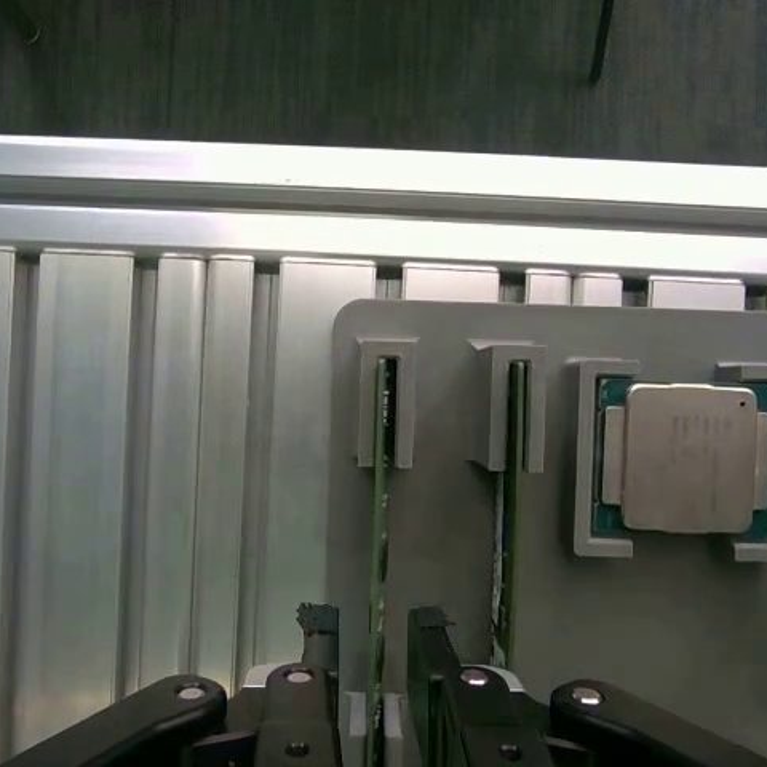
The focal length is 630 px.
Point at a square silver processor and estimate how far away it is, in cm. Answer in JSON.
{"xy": [692, 459], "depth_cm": 18.1}
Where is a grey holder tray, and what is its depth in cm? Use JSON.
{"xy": [472, 561], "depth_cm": 19.5}
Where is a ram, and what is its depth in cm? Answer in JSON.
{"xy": [379, 512], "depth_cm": 17.5}
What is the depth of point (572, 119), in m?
1.042
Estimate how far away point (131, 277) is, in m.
0.204
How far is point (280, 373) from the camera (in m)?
0.202
